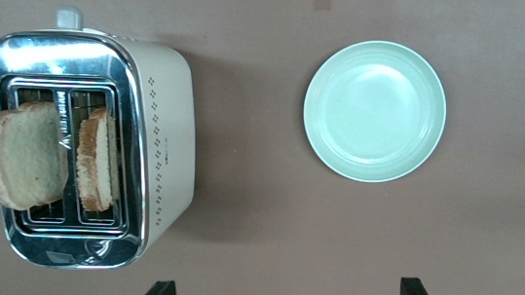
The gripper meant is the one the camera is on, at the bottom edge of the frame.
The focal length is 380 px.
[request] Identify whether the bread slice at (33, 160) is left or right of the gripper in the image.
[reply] Left, judging by the image.
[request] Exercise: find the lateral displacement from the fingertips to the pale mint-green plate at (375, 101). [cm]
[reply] 9.6 cm right, more or less.
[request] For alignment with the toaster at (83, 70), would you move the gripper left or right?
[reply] Left, I think.
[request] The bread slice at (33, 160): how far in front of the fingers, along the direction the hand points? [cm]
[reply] 20.9 cm more.
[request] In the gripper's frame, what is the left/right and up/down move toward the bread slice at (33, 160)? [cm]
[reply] Move 26.9 cm left and 2.9 cm up.
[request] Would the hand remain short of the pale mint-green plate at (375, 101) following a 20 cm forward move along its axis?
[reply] Yes.
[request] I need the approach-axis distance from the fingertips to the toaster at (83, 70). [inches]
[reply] Roughly 8.2 in ahead of the tips.
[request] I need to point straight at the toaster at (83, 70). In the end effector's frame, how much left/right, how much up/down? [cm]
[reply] Move 21.3 cm left and 11.7 cm up.
